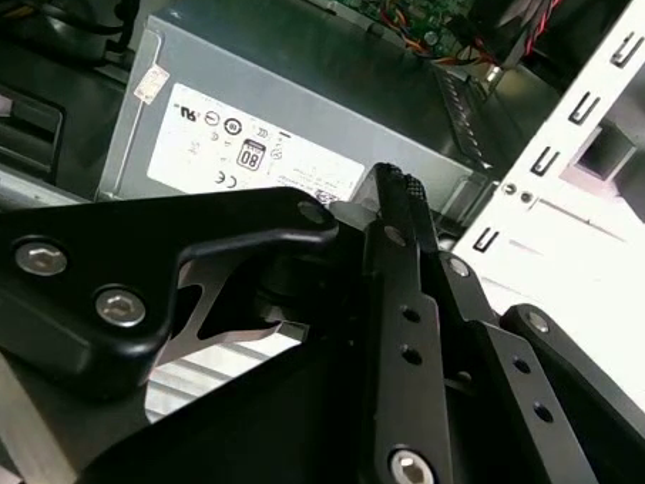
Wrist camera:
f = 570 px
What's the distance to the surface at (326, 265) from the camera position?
11.4 cm
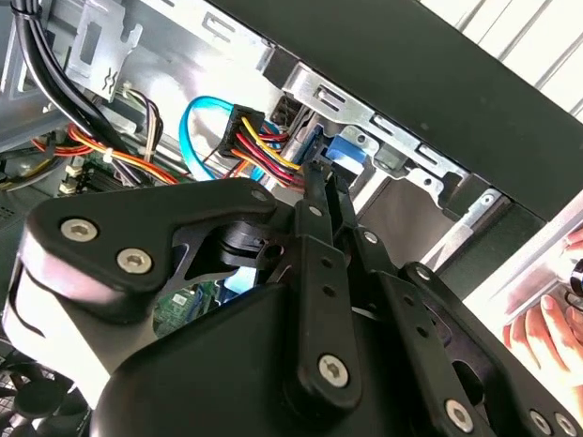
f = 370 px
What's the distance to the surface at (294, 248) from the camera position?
9.9 cm
